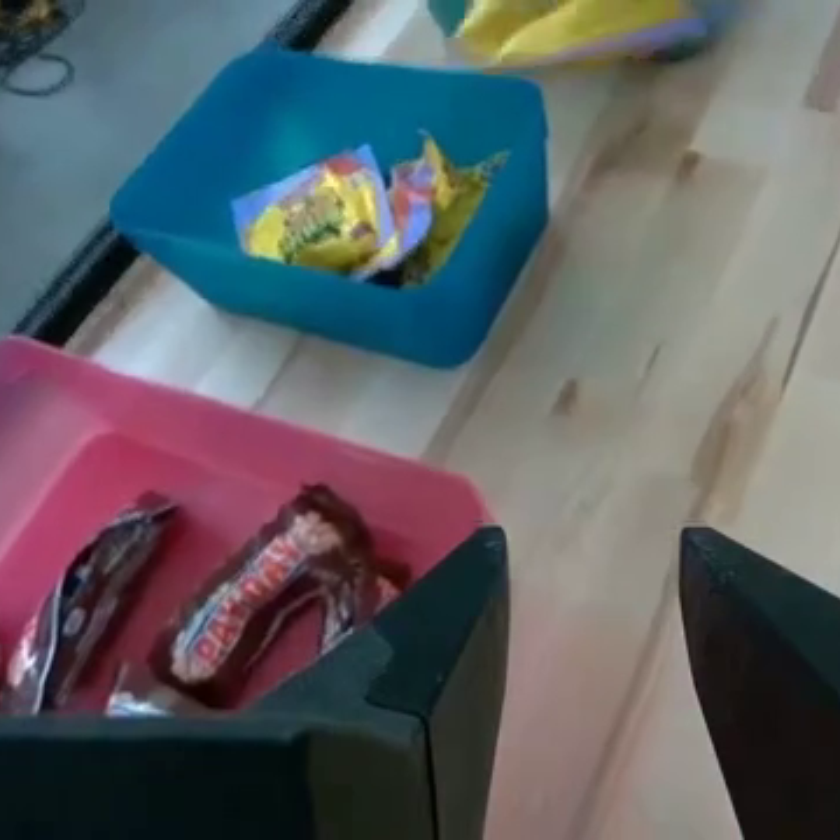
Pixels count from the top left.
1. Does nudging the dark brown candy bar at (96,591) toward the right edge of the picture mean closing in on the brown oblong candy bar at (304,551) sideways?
yes
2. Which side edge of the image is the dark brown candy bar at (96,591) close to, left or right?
left
